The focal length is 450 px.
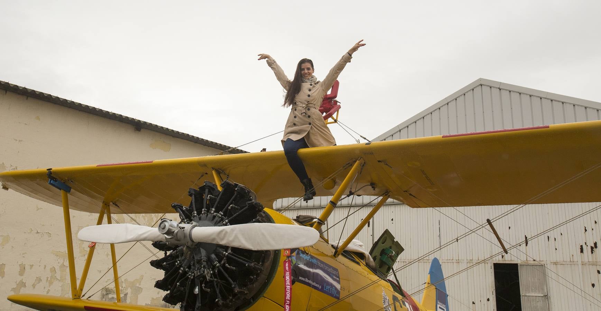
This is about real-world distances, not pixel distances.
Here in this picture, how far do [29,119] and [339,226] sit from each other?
8.17 meters

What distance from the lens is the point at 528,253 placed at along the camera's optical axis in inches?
392

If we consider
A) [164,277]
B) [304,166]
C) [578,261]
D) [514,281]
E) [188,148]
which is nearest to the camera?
[164,277]

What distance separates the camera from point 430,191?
213 inches

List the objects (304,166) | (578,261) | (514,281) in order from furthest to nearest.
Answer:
(514,281) > (578,261) > (304,166)

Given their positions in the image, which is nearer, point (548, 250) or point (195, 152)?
point (548, 250)

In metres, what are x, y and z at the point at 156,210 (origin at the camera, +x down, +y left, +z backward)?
(0.89, 2.32, -7.30)

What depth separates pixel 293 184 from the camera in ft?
18.6

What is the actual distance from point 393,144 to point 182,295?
2314 millimetres

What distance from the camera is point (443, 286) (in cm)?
925

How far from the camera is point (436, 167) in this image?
184 inches

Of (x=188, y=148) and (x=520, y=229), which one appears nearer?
(x=520, y=229)

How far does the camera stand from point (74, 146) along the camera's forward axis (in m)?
10.5

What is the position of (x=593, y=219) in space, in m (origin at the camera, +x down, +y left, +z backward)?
(1.32, -6.00, -9.31)

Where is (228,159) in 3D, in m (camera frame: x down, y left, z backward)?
(0.04, 0.78, -4.95)

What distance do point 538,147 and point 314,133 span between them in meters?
2.12

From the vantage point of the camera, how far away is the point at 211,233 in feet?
10.6

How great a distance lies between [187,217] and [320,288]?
4.80ft

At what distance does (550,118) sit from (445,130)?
2.40m

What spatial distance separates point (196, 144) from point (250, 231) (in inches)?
425

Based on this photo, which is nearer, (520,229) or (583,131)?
(583,131)

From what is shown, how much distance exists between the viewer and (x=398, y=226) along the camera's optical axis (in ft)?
38.7

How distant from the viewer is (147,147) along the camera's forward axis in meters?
12.1
